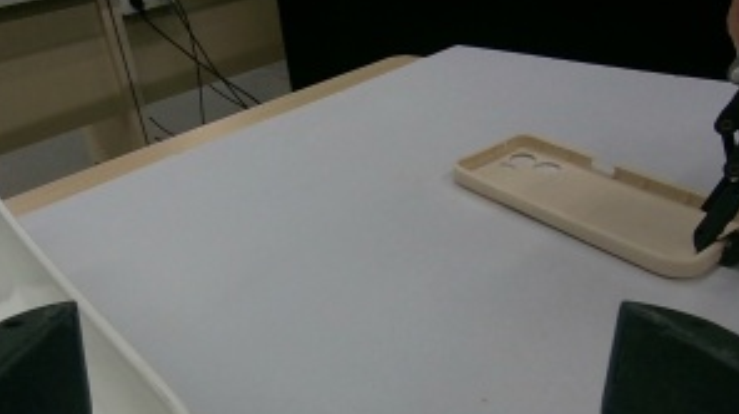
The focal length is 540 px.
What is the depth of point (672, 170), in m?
0.378
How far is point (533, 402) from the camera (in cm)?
23.3
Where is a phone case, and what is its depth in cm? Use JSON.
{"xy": [592, 200], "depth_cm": 35.7}
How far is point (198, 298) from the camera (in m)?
0.317
